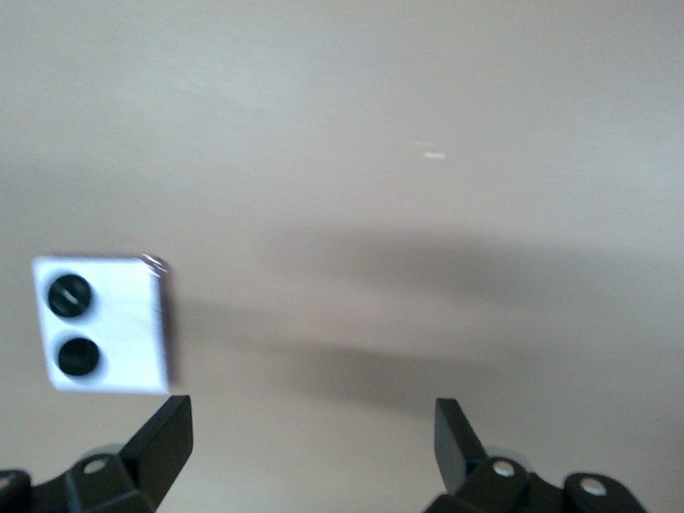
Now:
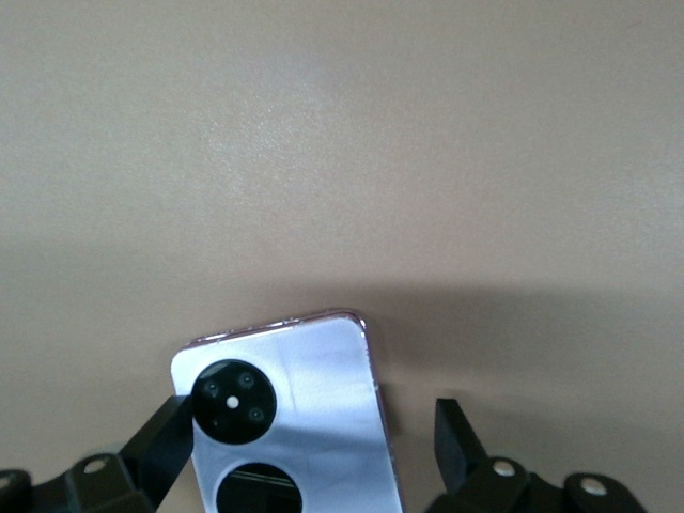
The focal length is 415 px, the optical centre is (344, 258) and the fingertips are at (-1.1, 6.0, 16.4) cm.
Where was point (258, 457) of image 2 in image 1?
[84, 334]
